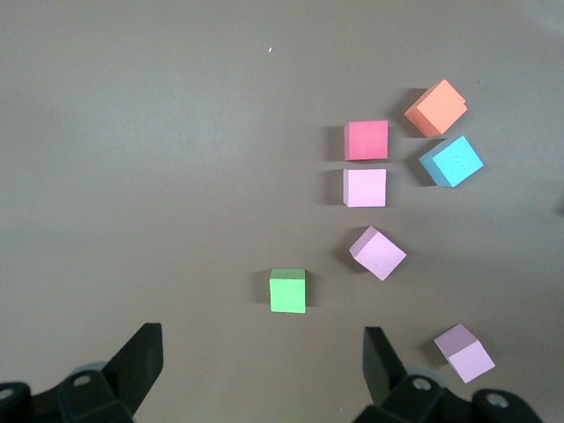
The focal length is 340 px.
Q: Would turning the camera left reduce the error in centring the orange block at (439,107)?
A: no
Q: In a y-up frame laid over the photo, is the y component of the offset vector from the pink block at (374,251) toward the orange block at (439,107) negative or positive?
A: positive
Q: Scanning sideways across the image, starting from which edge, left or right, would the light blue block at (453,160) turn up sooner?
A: right
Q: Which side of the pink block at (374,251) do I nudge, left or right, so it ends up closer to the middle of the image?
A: right
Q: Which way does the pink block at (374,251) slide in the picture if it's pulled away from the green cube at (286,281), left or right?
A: right
